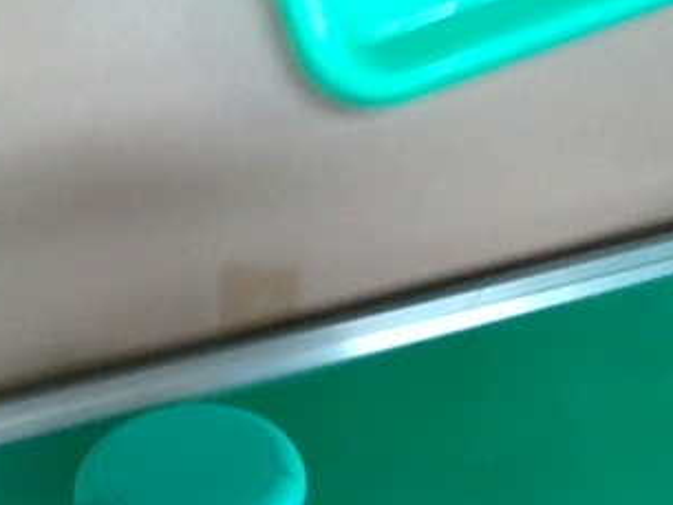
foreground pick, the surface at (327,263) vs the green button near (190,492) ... green button near (190,492)
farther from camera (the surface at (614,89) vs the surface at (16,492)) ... surface at (614,89)
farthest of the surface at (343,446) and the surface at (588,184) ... surface at (588,184)
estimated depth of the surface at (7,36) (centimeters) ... 27.6
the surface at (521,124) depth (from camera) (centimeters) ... 31.4
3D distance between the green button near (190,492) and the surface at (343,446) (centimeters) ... 12.3
